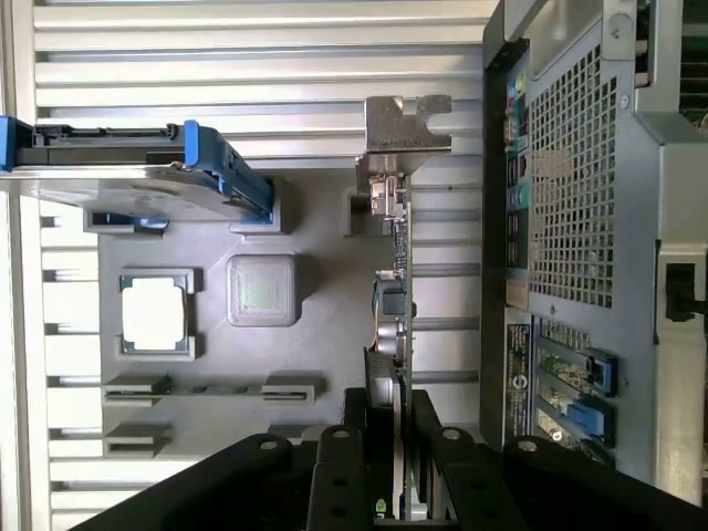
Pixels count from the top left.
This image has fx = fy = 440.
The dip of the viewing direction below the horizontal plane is 89°.
